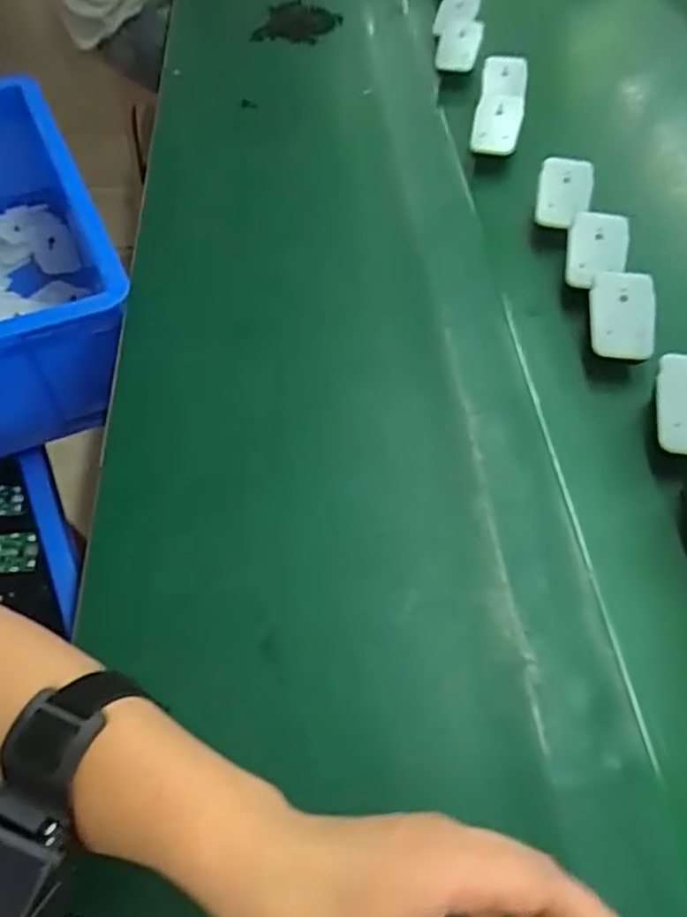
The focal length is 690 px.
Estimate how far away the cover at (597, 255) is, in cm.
53.1
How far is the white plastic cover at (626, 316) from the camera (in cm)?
49.0
